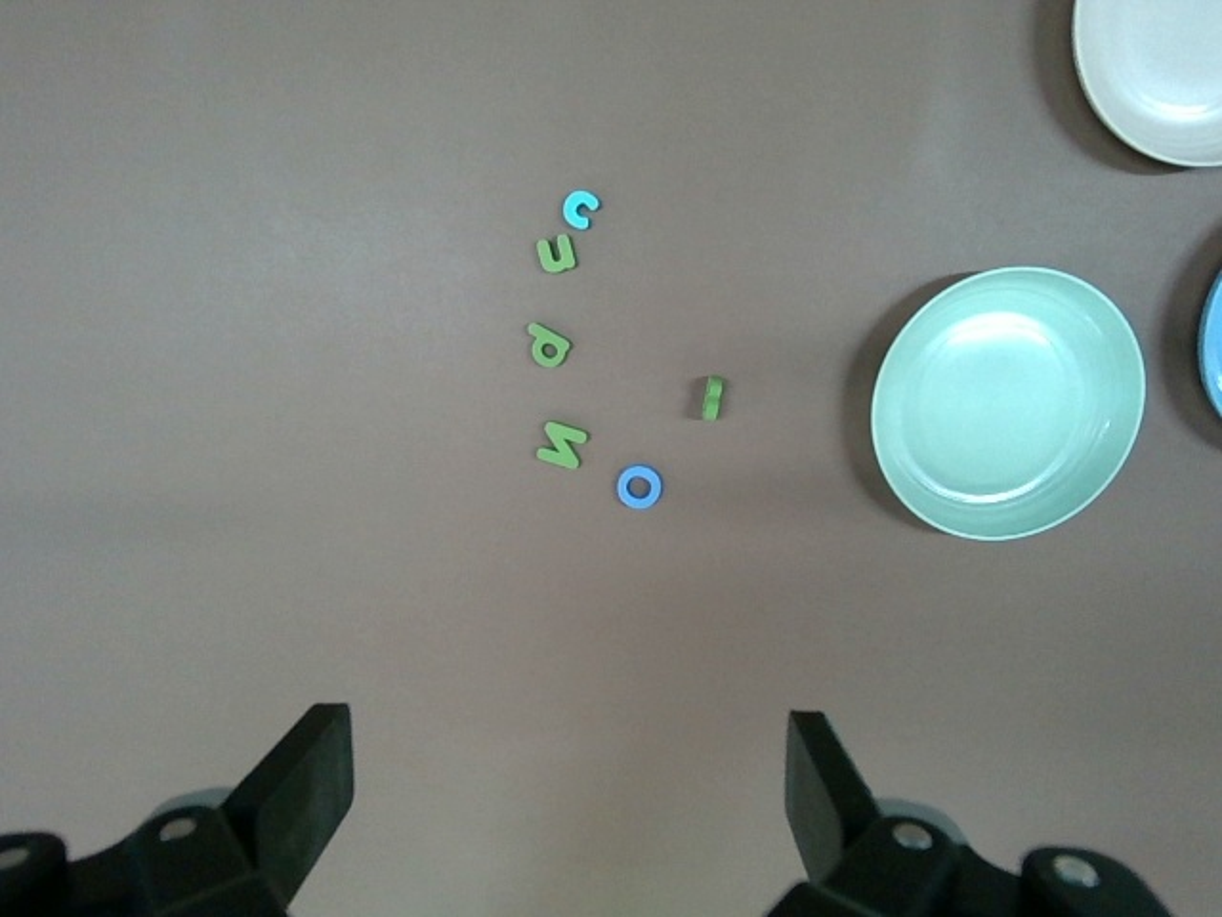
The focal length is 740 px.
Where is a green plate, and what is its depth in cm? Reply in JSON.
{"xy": [1012, 383], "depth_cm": 54.4}
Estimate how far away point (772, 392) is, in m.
0.550
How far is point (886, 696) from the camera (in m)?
0.604
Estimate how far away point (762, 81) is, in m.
0.503
